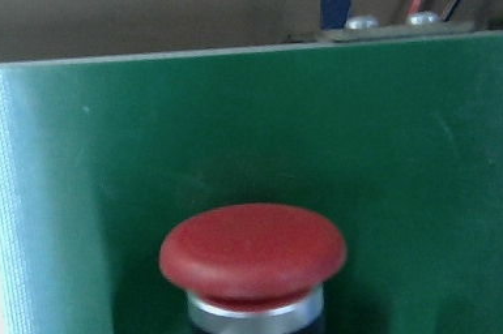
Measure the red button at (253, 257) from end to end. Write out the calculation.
Physical size ≈ 4.0 cm
Edge pixels: (161, 257), (345, 257)
Size in pixels = 345 − 161 = 184 px
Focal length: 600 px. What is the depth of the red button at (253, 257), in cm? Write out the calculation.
Distance from the camera = focal length × physical size ÷ size in pixels = 600 × 4.0 ÷ 184 = 13.0 cm
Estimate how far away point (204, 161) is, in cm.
14.4
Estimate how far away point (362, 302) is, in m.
0.148
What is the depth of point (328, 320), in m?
0.149
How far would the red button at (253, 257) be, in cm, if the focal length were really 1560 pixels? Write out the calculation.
Distance from the camera = focal length × physical size ÷ size in pixels = 1560 × 4.0 ÷ 184 = 33.9 cm
